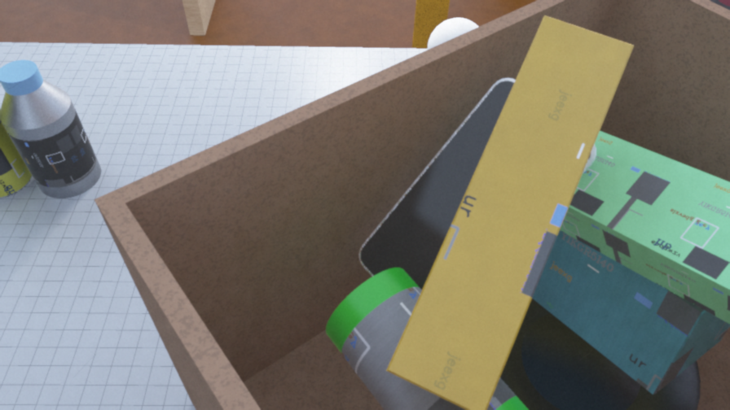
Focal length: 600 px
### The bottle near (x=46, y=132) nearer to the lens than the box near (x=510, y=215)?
no

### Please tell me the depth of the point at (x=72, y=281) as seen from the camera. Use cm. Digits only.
49.8

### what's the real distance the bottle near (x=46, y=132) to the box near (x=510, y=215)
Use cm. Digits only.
41.1

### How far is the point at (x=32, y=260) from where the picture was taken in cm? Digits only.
51.1

